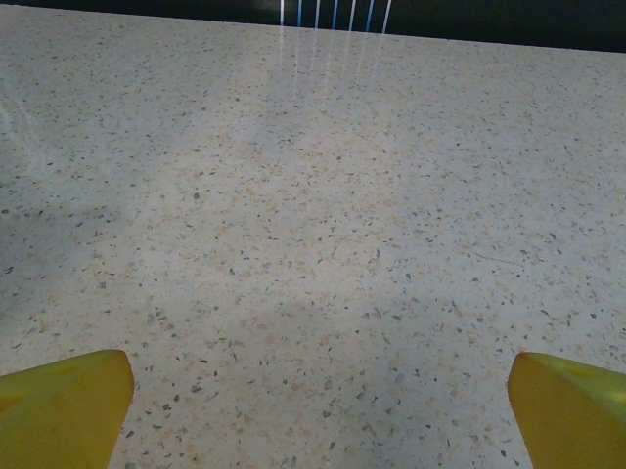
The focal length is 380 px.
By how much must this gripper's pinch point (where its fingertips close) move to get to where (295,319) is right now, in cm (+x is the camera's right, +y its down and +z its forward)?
(-0.9, 0.5, 8.2)

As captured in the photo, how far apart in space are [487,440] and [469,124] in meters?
0.226

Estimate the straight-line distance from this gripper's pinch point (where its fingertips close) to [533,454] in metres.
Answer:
0.051

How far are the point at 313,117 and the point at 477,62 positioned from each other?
0.648 ft

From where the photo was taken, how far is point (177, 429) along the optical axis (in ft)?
0.466

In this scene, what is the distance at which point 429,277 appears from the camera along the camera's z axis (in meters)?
0.197

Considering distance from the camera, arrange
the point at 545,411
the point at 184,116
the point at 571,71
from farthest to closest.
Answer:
the point at 571,71 → the point at 184,116 → the point at 545,411

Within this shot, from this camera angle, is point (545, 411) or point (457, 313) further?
point (457, 313)

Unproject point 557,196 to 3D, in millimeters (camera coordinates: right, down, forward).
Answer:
(160, -24, 247)

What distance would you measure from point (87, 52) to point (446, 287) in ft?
1.097

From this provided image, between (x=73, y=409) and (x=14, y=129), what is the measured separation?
0.808ft

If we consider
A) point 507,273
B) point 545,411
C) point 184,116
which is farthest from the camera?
point 184,116

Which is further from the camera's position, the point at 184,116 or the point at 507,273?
the point at 184,116

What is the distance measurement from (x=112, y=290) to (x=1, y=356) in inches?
1.84

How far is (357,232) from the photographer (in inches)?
8.37

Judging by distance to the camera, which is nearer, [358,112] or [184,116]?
[184,116]

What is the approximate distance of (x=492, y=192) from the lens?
24.4 centimetres

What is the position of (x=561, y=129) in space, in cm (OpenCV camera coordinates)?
(19.9, -8.3, 30.1)

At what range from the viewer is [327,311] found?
179 millimetres

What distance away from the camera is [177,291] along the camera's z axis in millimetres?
179

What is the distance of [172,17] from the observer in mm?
387

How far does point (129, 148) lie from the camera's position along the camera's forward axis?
0.241 m

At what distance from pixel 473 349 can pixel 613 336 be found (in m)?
0.074

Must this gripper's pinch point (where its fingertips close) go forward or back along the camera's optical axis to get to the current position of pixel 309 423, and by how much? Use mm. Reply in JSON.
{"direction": "forward", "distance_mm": 54}

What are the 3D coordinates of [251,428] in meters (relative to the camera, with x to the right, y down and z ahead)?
(-0.023, 0.074, 0.144)

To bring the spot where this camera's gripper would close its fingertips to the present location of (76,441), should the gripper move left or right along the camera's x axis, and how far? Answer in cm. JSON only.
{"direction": "left", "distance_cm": 4.8}

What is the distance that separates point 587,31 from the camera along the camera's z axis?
1.379 ft
